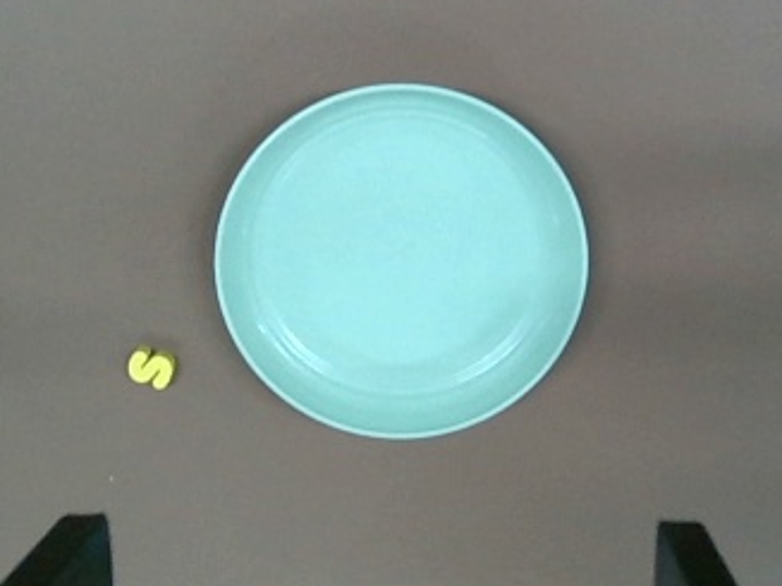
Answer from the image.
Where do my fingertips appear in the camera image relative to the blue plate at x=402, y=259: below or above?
below
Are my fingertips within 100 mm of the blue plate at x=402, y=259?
no
